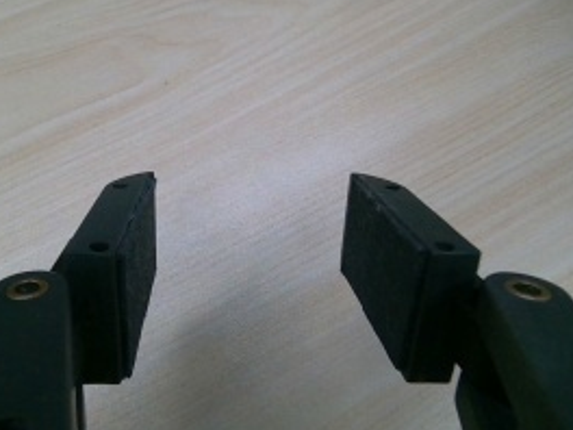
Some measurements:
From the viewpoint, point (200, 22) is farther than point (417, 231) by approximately 9 cm.
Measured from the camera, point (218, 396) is 12 cm away.
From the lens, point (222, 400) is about 12 cm away.
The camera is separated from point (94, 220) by 8 cm.
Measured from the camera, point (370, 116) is 16 cm away.
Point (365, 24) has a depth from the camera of 19 cm.
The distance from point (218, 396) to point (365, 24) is 14 cm.
